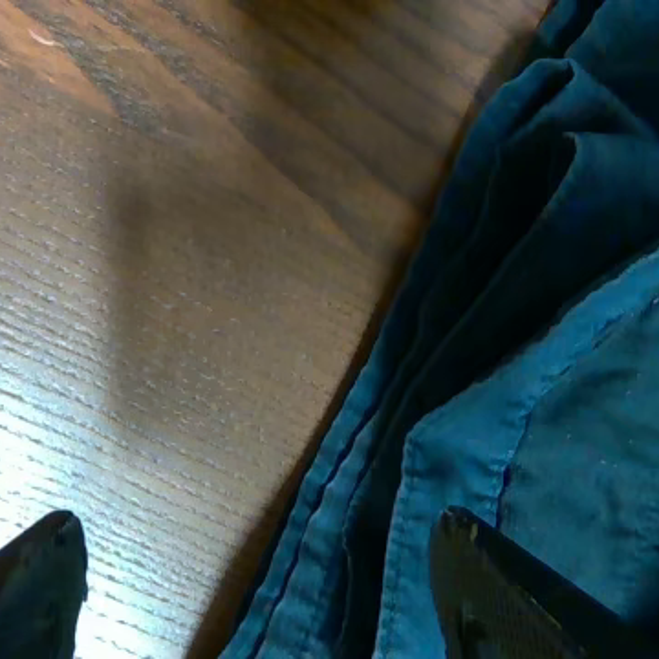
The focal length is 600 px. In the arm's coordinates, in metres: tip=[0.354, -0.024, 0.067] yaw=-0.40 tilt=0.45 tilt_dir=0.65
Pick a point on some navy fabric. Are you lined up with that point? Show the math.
Navy fabric: at (617, 293)
Going straight down, the gripper lands at: (191, 425)
Gap right in the image ≈ 0.101 m
Gap up in the image ≈ 0.039 m
Image right, in the arm's axes = (cos(yaw), sin(yaw)) = (cos(-0.40), sin(-0.40)) = (0.921, -0.389)
Image up, in the arm's axes = (-sin(yaw), cos(yaw)) = (0.389, 0.921)
Move = gap right × image right + gap up × image up = 0.101 × (0.921, -0.389) + 0.039 × (0.389, 0.921) = (0.108, -0.003) m
Goal = tip + move = (0.354, -0.024) + (0.108, -0.003) = (0.462, -0.027) m
Length of the move = √(0.108² + (-0.003)²) = 0.108 m
Lined up (within 0.02 m)? 0.108 ≥ 0.02, so no
